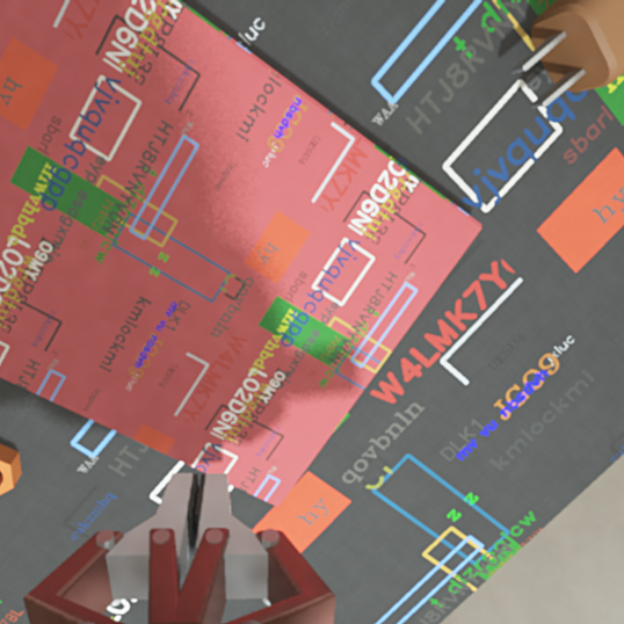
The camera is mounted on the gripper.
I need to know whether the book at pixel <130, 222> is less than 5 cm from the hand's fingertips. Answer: No.
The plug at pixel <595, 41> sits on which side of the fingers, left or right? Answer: right
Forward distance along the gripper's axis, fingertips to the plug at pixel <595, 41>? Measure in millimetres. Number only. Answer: 27
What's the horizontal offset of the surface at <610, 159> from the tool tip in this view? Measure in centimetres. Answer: right: 14.5
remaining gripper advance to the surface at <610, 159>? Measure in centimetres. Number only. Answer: 5.1
